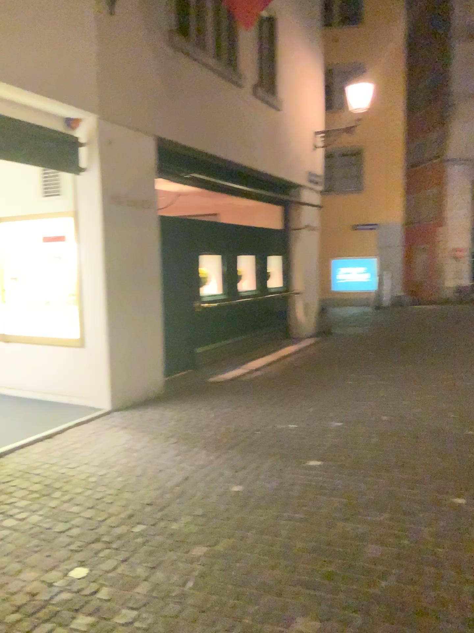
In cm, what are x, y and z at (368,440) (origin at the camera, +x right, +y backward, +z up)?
(113, -448, -111)

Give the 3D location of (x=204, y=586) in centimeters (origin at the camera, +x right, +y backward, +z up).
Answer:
(-15, -257, -135)

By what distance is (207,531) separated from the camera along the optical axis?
3.12 metres

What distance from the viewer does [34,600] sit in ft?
8.42

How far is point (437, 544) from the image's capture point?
2840 mm

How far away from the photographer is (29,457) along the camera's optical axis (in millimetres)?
4348

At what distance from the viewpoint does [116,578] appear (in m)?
2.69

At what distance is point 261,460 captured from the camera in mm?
4230

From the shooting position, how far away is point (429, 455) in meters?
4.09

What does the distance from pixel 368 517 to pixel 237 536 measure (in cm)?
81

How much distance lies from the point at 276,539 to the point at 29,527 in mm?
1543

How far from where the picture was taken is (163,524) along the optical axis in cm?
326

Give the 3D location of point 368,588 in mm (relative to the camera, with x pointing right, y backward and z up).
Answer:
(621, -2473, -1312)

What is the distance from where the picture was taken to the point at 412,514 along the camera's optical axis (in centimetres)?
318
